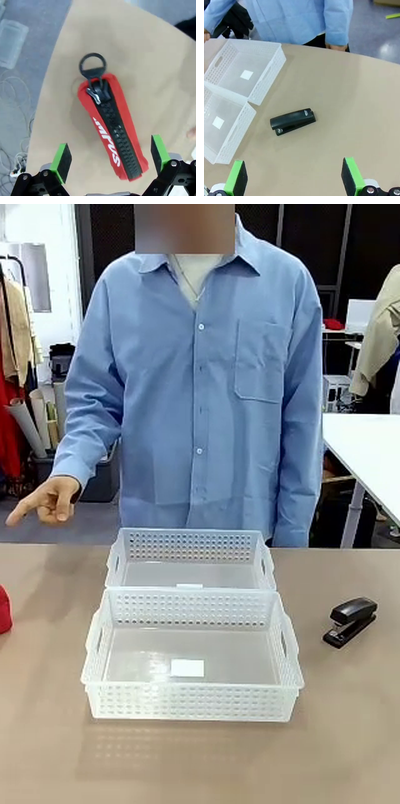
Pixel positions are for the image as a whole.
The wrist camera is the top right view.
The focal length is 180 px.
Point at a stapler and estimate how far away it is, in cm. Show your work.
Position in the image: (292, 120)
Opposite edges: (271, 128), (313, 114)
Apparent size = sqrt((313 - 271)**2 + (128 - 114)**2) = 44 px
Real size ~ 11.6 cm
Distance = focal length * real size / apparent size = 180 * 11.6 / 44 = 47.5 cm
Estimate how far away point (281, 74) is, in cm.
59.9
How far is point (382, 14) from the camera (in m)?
1.68
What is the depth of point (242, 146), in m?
0.54
